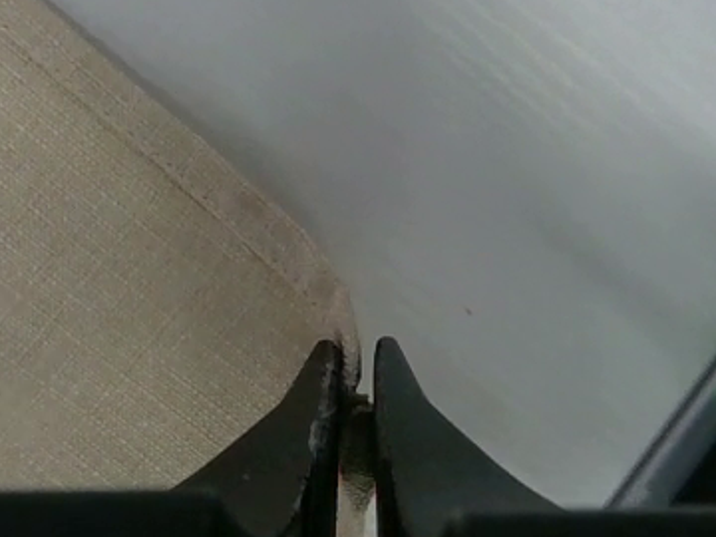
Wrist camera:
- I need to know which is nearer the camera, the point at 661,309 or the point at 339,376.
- the point at 339,376
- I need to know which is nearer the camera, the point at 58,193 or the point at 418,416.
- the point at 418,416
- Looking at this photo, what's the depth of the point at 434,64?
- 6.6 inches
